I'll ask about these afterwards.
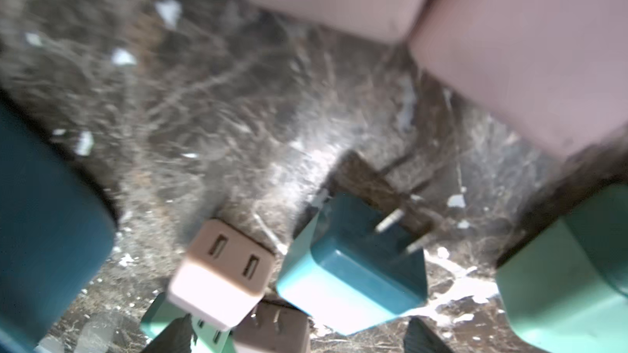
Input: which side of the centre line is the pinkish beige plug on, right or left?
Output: Left
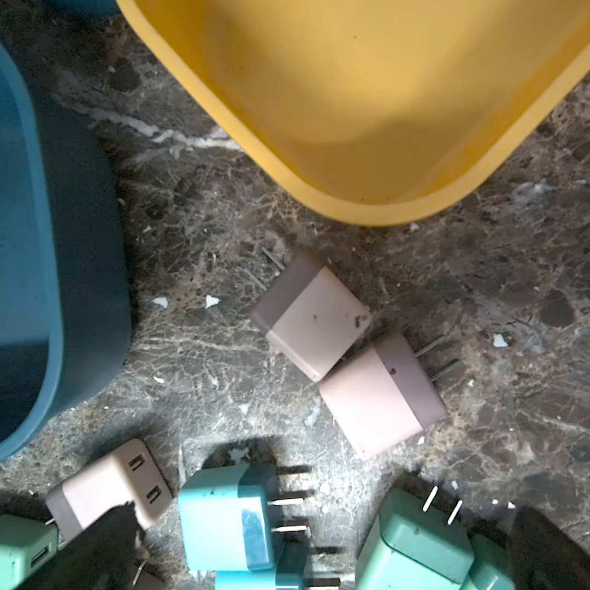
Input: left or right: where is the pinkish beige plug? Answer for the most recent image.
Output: Right
